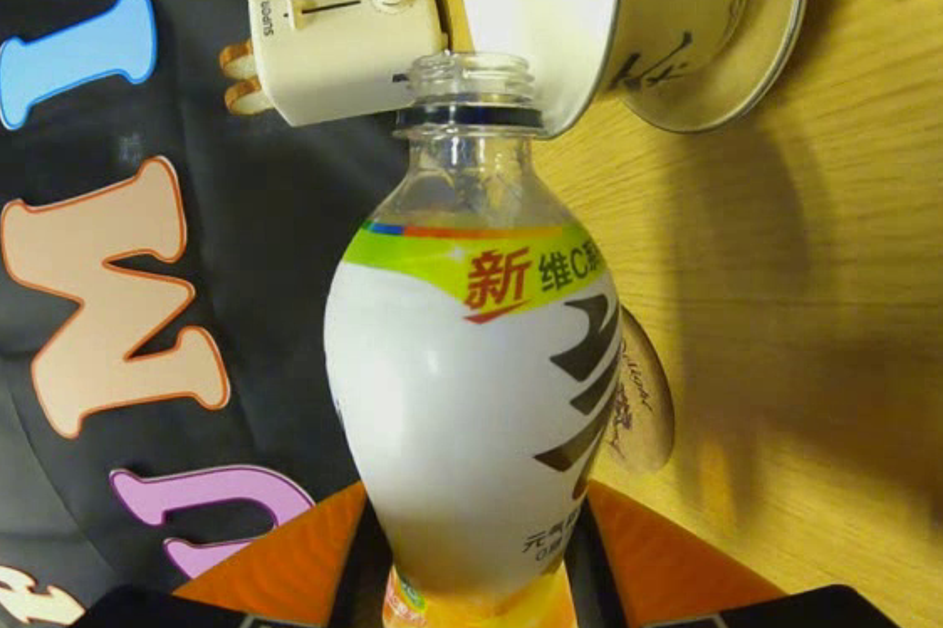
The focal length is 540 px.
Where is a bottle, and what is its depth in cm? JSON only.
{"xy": [470, 301], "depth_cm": 8.4}
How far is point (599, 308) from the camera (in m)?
0.092
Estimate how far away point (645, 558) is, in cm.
9.2
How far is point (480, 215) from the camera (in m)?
0.090
